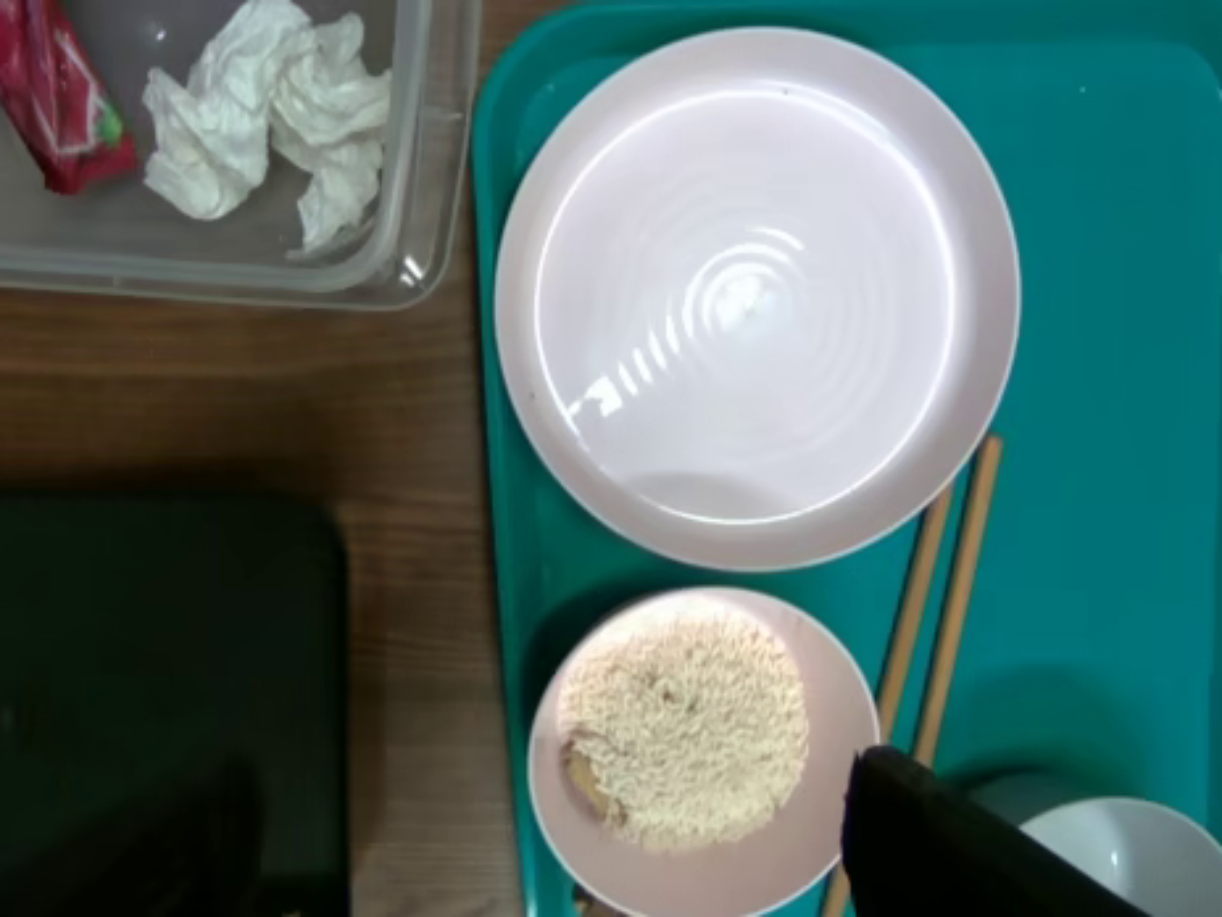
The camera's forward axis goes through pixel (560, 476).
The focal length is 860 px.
**x, y, z in centimeters of the red wrapper relative to the camera (x right, y down, z forward)?**
(-14.9, -10.7, 27.0)

**From the gripper camera's point of view, where exactly is the rice? Please answer with x, y, z in centimeters using the axes x right, y down, z forward.**
(4.5, 8.0, 31.6)

